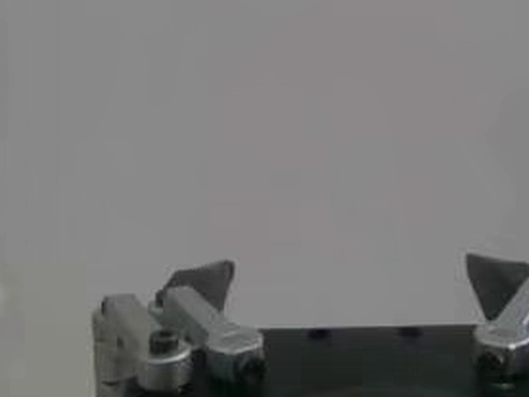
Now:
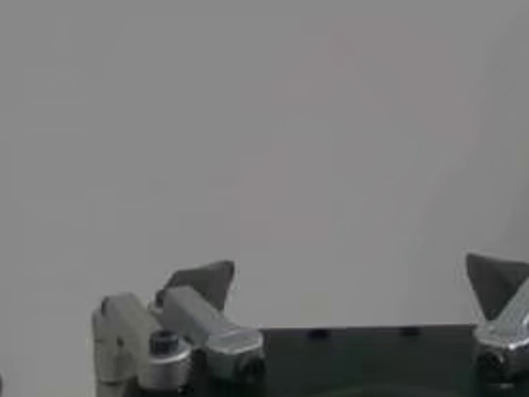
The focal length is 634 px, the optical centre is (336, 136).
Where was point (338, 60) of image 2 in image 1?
[398, 110]
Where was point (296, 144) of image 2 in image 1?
[357, 196]
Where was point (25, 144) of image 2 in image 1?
[97, 200]
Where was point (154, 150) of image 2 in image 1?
[219, 203]
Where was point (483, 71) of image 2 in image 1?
out of view
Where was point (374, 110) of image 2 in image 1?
[435, 159]
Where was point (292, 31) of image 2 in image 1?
[352, 83]
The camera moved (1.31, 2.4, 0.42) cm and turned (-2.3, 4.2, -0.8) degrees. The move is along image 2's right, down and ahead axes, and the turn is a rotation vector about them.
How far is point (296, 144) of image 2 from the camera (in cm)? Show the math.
In image 1: (357, 196)
Lens distortion: small
Without the rotation = (357, 196) rotated by (2.3, -4.2, 0.8) degrees = (310, 170)
Parallax in y = 170 - 144 = 26 px
Pixels from centre = 170 - 136 = 34 px
Depth = (focal length × move down - pixels from centre × move ahead) / parallax = (634 × 2.4 - 34 × 0.42) / 26 = (1521.6 - 14.28) / 26 = 1507.32 / 26 = 58.0 cm
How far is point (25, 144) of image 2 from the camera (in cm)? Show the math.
In image 1: (97, 200)
Lens distortion: small
Without the rotation = (97, 200) rotated by (2.3, -4.2, 0.8) degrees = (42, 172)
Parallax in y = 172 - 144 = 28 px
Pixels from centre = 172 - 136 = 36 px
Depth = (focal length × move down - pixels from centre × move ahead) / parallax = (634 × 2.4 - 36 × 0.42) / 28 = (1521.6 - 15.12) / 28 = 1506.48 / 28 = 53.8 cm
